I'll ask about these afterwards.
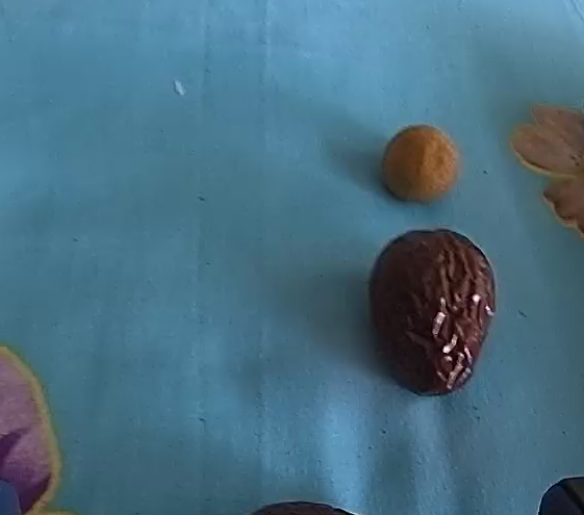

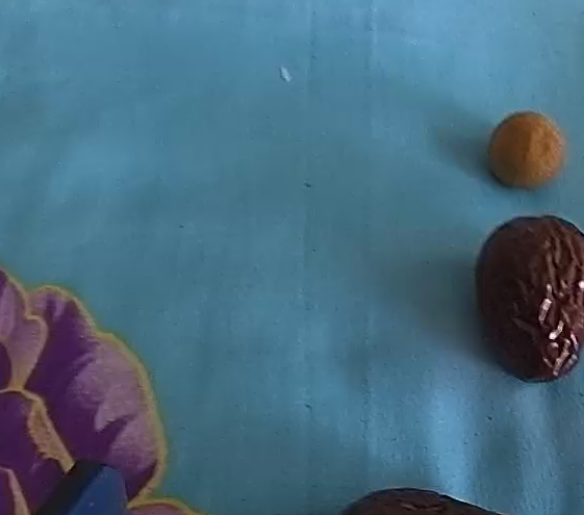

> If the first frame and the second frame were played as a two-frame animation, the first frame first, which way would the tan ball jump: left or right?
right
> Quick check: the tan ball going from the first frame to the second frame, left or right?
right
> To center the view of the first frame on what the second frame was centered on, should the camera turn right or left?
left
